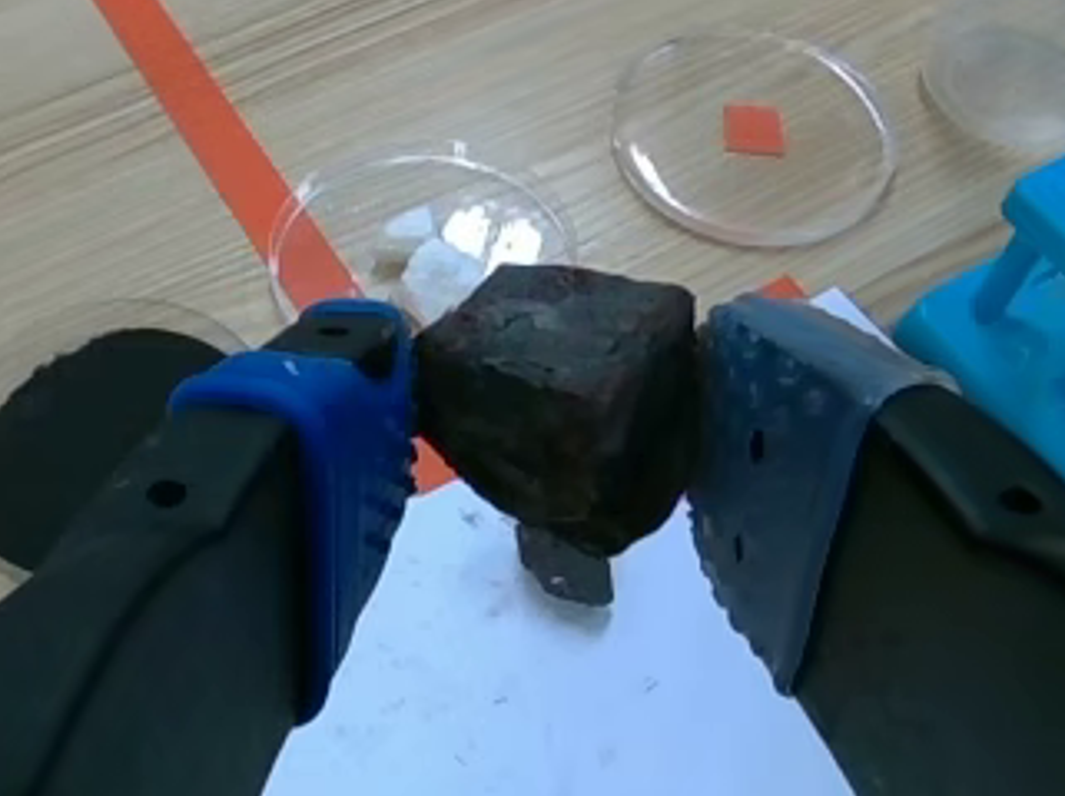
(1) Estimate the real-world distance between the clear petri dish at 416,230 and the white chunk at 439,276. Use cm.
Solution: Best guess: 2.0 cm.
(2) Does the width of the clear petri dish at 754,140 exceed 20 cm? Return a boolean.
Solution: False
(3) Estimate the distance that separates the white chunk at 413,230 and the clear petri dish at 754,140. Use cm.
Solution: 12.1 cm
